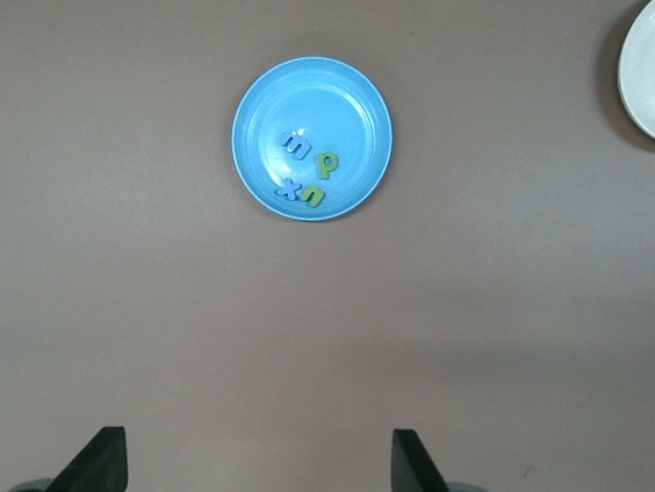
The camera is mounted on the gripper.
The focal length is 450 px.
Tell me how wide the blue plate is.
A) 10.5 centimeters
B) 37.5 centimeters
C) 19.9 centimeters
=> C
